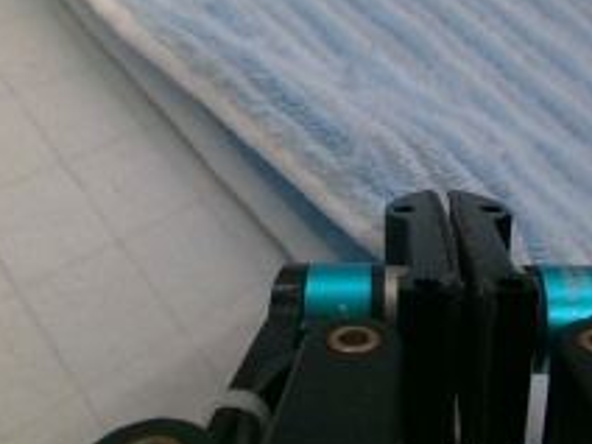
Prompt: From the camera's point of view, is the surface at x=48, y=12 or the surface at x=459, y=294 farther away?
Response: surface at x=48, y=12

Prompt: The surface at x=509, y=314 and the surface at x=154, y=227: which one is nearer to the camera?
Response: surface at x=509, y=314

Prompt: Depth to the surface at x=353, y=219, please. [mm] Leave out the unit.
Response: 118

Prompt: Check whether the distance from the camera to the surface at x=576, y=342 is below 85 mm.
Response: Yes

